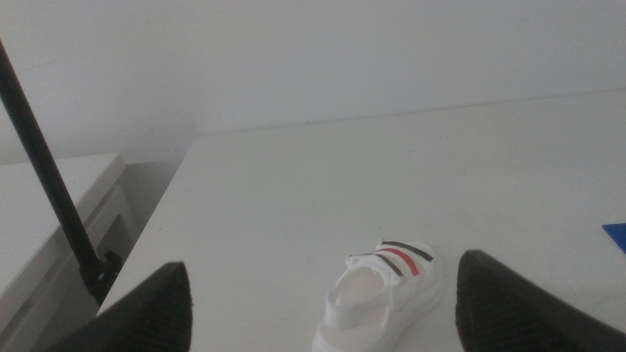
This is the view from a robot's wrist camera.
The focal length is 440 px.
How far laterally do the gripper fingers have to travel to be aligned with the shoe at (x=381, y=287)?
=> 4.1 centimeters to the right.
